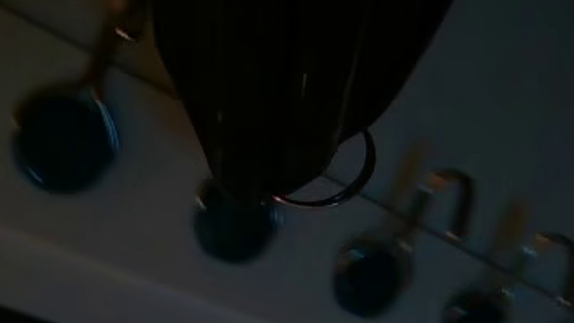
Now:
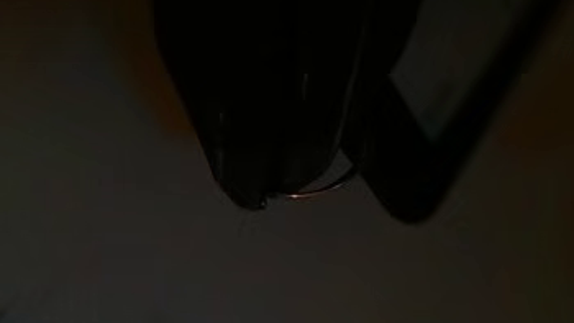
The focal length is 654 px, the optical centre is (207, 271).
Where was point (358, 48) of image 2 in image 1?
on the gripper
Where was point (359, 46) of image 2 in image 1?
on the gripper
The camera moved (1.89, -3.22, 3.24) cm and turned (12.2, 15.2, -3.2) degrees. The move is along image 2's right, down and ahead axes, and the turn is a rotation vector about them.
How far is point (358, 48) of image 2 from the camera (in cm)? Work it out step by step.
In image 1: it moves with the camera, so can't triangulate
Depth ≈ 6.7 cm
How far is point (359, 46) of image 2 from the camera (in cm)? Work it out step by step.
In image 1: it moves with the camera, so can't triangulate
Depth ≈ 6.7 cm
